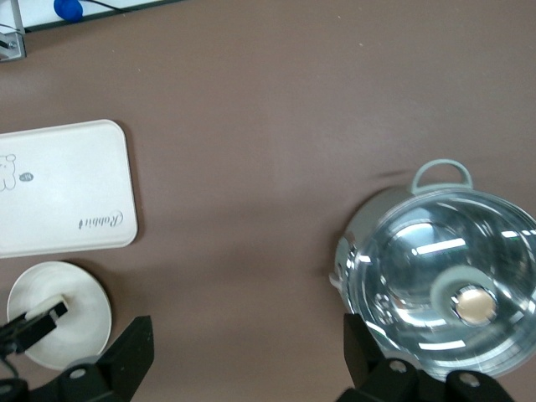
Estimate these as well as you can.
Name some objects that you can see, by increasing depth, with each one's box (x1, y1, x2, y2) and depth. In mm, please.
- pot with glass lid: [330, 159, 536, 379]; 365 mm
- white rectangular tray: [0, 120, 137, 258]; 571 mm

